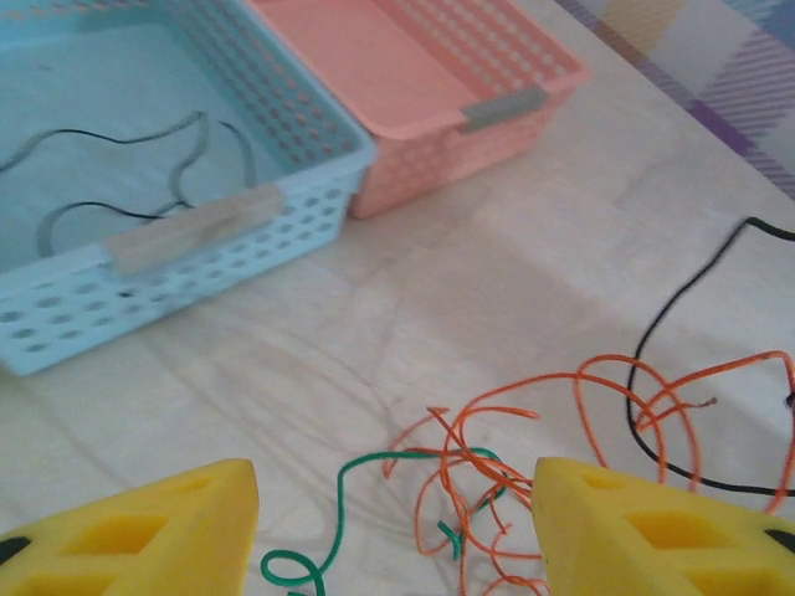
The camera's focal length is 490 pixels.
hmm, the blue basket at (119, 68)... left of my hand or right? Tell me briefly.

I'm going with left.

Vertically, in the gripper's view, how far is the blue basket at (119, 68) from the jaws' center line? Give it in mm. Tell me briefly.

Just 69 millimeters up.

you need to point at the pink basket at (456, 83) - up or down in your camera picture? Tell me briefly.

Up, as the camera sees it.

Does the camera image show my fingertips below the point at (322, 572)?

No.

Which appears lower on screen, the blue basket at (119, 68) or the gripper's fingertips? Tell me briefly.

The gripper's fingertips are lower in the photo.

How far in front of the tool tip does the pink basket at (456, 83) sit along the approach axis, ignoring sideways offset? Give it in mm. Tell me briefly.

Close to 431 millimeters.

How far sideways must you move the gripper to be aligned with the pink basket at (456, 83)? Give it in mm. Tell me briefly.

It comes to 62 millimeters to the right.

